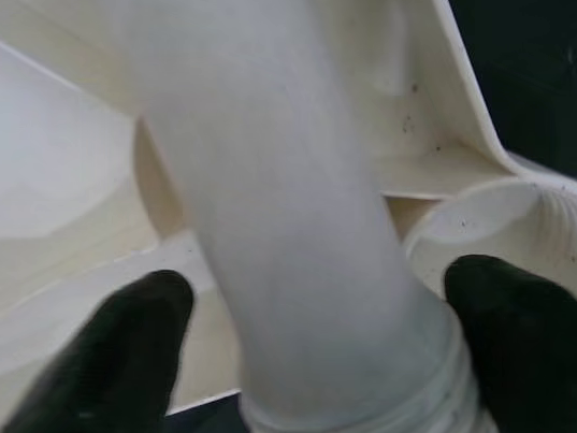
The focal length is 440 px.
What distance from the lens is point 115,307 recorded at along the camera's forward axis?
7.6cm

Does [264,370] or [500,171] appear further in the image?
[500,171]

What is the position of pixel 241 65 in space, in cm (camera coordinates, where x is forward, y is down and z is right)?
(7.4, -2.5, -0.8)

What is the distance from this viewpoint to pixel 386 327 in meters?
0.074

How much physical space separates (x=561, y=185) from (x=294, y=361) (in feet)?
0.318

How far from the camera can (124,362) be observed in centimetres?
6.8

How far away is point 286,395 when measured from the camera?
7.5cm

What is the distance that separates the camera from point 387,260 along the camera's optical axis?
0.255 ft

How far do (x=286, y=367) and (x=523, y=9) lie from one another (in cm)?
12.3

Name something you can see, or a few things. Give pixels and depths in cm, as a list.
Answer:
- white tubular leg [286, 221]: 7.4 cm

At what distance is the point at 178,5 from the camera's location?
2.98 inches

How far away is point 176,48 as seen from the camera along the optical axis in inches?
3.02

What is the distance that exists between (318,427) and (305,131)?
0.164 feet

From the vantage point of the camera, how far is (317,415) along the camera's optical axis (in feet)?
0.239

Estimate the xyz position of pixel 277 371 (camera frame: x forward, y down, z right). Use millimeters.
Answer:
(76, 27, -2)

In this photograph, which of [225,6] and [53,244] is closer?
[225,6]

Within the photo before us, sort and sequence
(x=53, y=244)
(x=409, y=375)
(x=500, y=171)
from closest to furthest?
(x=409, y=375) → (x=500, y=171) → (x=53, y=244)
